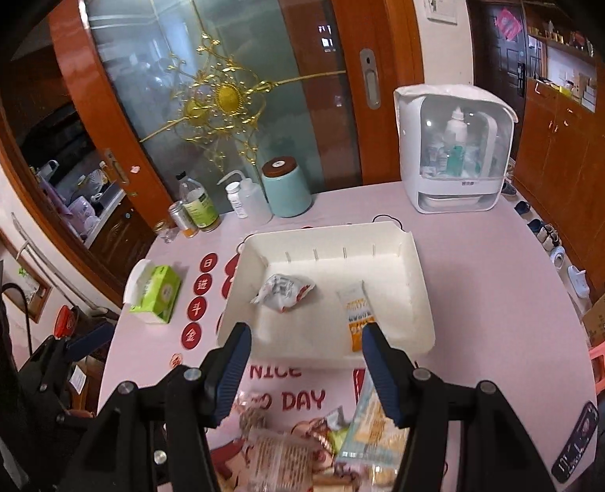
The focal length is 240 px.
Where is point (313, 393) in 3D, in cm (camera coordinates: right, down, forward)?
(1.6, 22.9, 32.4)

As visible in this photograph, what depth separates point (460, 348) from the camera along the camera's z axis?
0.308 m

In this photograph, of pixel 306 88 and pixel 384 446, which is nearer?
pixel 384 446

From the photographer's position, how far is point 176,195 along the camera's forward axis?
2.308ft

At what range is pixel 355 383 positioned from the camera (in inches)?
12.63

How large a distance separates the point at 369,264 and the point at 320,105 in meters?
0.414

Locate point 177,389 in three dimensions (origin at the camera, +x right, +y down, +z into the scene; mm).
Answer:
(-43, 48, 63)

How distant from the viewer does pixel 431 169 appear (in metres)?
0.445

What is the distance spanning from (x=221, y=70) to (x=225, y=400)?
63.8 centimetres

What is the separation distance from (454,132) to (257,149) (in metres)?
0.498

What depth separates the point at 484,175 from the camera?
1.346 ft

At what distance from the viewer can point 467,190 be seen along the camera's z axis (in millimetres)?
435

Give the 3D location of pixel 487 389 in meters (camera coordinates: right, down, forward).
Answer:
(0.067, 0.049, 0.055)

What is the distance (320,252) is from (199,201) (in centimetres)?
36.4

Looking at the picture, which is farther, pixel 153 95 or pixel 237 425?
pixel 153 95

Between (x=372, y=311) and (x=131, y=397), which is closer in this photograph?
(x=131, y=397)

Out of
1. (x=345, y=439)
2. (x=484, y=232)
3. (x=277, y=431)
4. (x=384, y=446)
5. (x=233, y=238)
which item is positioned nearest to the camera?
(x=384, y=446)

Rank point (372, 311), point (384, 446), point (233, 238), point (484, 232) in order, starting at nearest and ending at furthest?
point (384, 446) < point (372, 311) < point (484, 232) < point (233, 238)

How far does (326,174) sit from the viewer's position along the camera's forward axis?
0.694 meters

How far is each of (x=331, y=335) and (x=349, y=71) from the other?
57.6 centimetres

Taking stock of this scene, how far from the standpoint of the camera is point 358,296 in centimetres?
40.7

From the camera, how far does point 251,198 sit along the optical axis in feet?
1.919

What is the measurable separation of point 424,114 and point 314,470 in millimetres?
629
